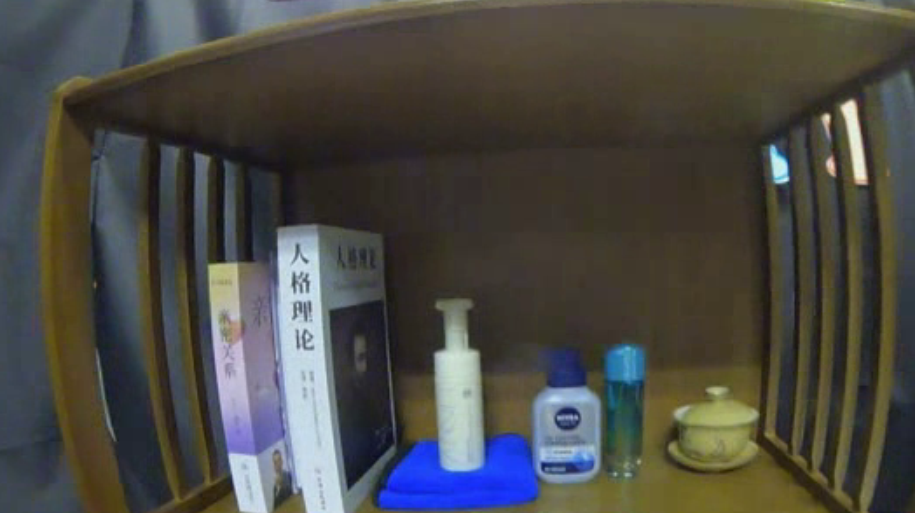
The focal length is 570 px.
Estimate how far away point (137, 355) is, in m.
0.846
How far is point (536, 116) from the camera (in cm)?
45.6
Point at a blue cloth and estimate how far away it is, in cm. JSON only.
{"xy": [423, 487], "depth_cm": 45.6}
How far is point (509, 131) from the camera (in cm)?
50.4
